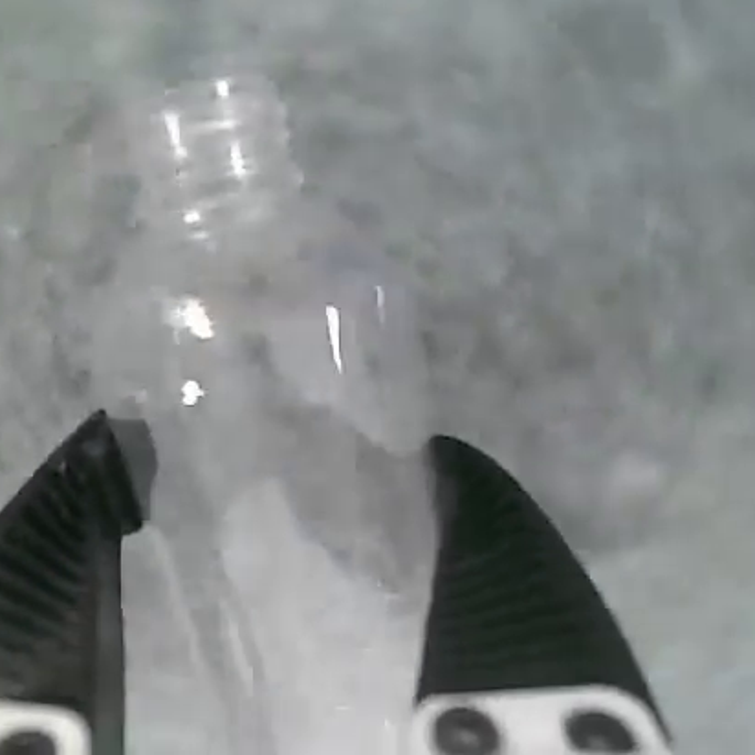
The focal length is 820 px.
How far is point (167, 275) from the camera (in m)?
0.126
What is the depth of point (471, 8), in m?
0.104
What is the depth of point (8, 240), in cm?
12.7
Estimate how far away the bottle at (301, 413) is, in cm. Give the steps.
Actual span ≈ 4.7 cm
Endpoints: (146, 419), (428, 409)
Span in pixels = √((428 − 146)² + (419 − 409)²) = 282 px
Depth = focal length × actual span / span in pixels = 820 × 4.7 / 282 = 13.7 cm
